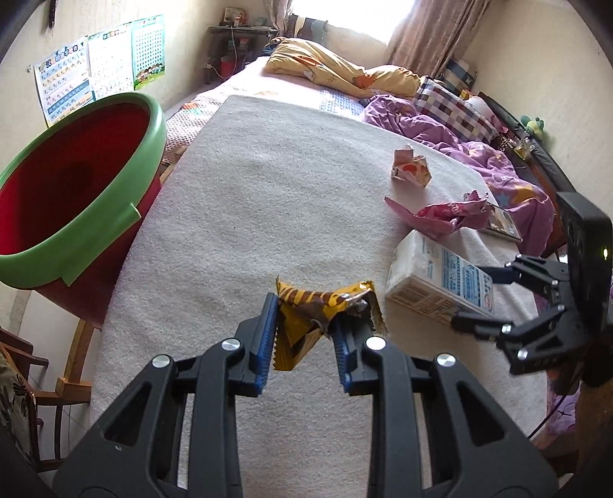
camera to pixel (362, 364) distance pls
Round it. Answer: I'd estimate 0.07 meters.
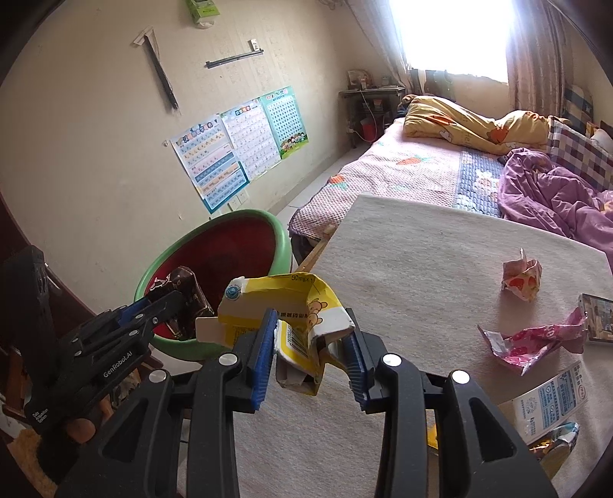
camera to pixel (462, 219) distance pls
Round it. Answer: I'd estimate 0.30 meters.
